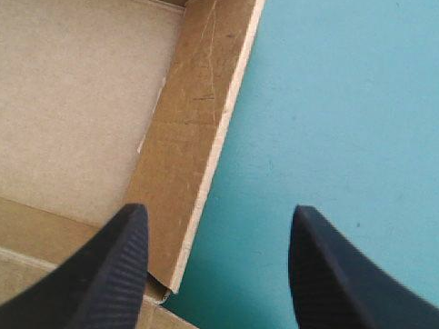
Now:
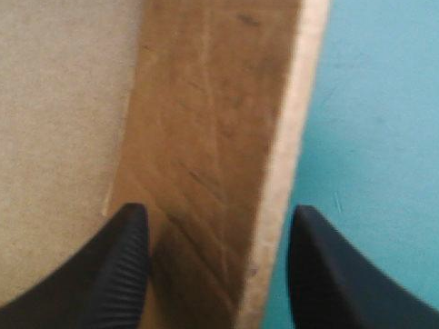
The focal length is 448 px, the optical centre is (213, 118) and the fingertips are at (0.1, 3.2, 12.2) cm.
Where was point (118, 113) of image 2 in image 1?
[154, 104]
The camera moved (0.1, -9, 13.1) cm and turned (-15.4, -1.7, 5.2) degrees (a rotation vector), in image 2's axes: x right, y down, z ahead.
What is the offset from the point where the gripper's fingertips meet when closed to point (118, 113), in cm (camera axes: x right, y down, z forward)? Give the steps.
In image 1: (154, 104)
Lens distortion: small
Corrected for the turn = (154, 104) rotated by (15.4, 1.7, -5.2) degrees = (159, -15)
Shift in y = -15 - 113 = -128 px
Pixels from centre = -15 - 118 = -133 px
Depth = (focal length * move down - pixels from centre * move ahead) / shift = (448 * (-9) - (-133) * 13.1) / (-128) = (-4032 - (-1742.3)) / (-128) = -2289.7 / (-128) = 17.9 cm
Right of the camera = (x - centre x) * depth / focal length = (118 - 213) * 17.9 / 448 = -3.8 cm
Down from the camera = (y - centre y) * depth / focal length = (113 - 118) * 17.9 / 448 = -0.2 cm
Offset = (right, down, depth) - fingertips = (-3.8, -0.2, 17.9) - (0.1, 3.2, 12.2) = (-3.9, -3.4, 5.7) cm
Is that point where the fingertips would close? no
